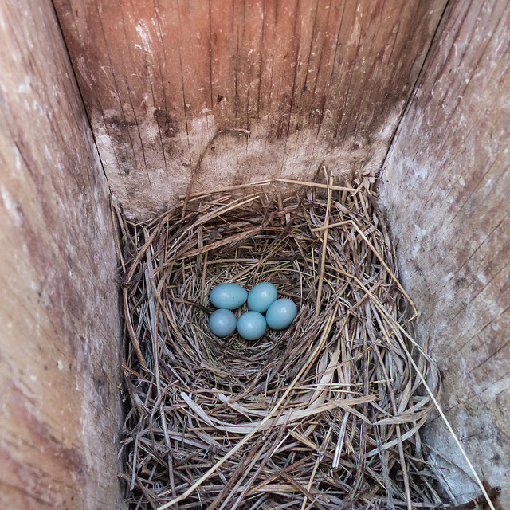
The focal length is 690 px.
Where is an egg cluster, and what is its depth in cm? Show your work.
Pixel: (254, 313)
Edge pixels: (210, 314), (296, 310)
Apparent size = sqrt((296 - 210)^2 + (314 - 310)^2) = 86 px
Actual size ≈ 4.8 cm
Distance from the camera = focal length * actual size / apparent size = 690 * 4.8 / 86 = 38.5 cm
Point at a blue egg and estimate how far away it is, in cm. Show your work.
Pixel: (228, 296)
Edge pixels: (209, 296), (247, 296)
Apparent size = 247 - 209 = 38 px
Actual size ≈ 2.1 cm
Distance from the camera = focal length * actual size / apparent size = 690 * 2.1 / 38 = 38.1 cm
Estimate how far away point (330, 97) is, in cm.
33.7
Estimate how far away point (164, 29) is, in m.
0.302
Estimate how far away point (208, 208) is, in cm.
37.2
